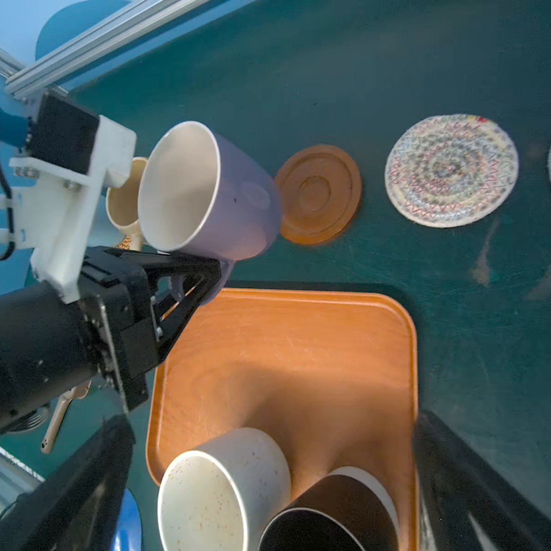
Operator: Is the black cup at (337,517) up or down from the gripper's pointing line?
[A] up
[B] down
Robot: [B] down
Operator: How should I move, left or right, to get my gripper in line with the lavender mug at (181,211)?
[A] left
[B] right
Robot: [A] left
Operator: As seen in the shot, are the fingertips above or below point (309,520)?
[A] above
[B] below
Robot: [A] above
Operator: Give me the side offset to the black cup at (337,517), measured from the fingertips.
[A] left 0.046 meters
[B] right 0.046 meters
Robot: [B] right 0.046 meters
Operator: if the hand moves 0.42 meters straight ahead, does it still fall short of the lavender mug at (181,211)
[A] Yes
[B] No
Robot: [B] No
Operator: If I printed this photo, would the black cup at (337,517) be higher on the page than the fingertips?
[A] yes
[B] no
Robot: [B] no
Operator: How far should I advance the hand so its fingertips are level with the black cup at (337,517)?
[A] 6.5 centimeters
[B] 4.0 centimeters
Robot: [B] 4.0 centimeters
